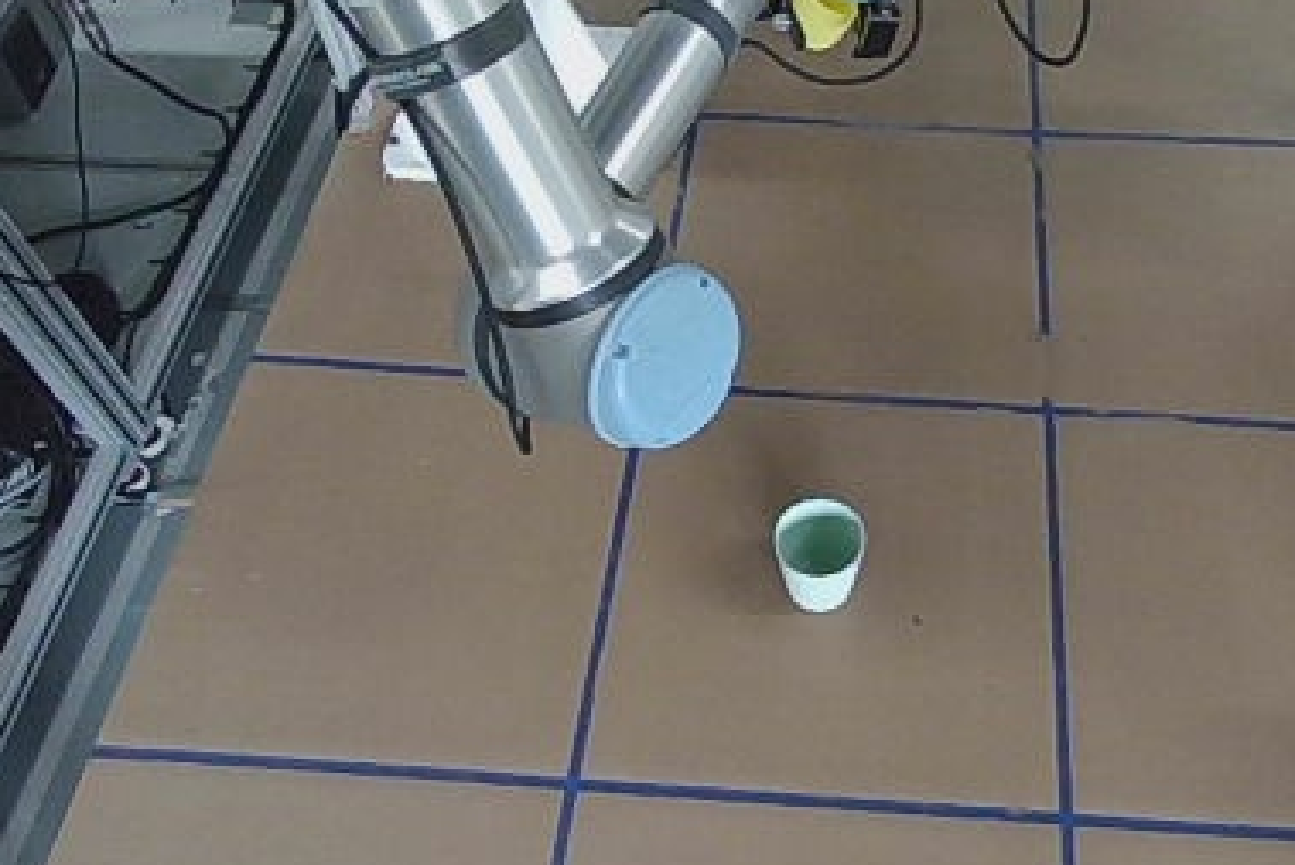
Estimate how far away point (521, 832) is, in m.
1.003
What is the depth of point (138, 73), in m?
2.538
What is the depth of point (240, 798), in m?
1.013
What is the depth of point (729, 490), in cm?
118.5
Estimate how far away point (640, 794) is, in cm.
101.9
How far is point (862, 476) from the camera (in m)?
1.193
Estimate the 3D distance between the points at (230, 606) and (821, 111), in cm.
83.5
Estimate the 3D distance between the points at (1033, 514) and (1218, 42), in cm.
74.8
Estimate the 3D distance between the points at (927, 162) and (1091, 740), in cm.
69.7
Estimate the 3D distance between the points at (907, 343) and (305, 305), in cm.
62.3
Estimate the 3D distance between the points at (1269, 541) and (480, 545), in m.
0.722
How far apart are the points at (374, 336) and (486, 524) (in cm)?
27.0
